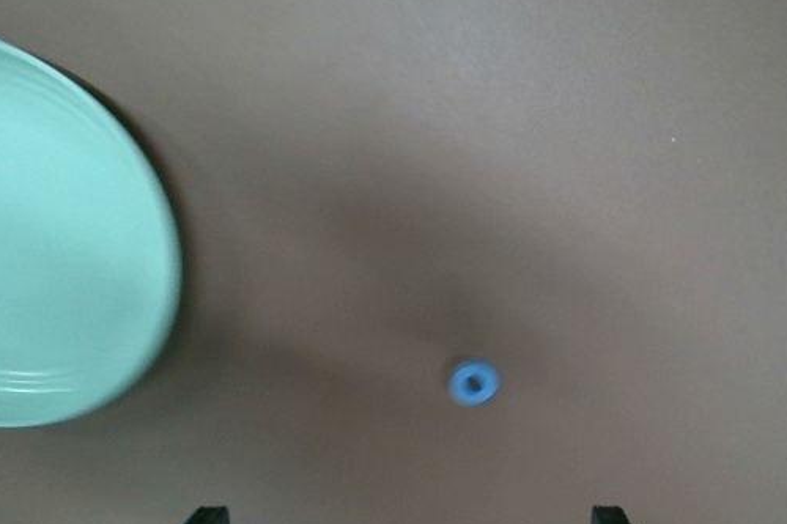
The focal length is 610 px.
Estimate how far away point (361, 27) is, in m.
0.301
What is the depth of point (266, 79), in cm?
30.7
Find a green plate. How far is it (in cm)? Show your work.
Location: (59, 227)
Edges: (61, 74), (61, 419)
Apparent size = 419 - 74 = 345 px
True size ≈ 17.9 cm
Depth = focal length × true size / apparent size = 610 × 17.9 / 345 = 31.6 cm
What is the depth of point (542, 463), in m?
0.378
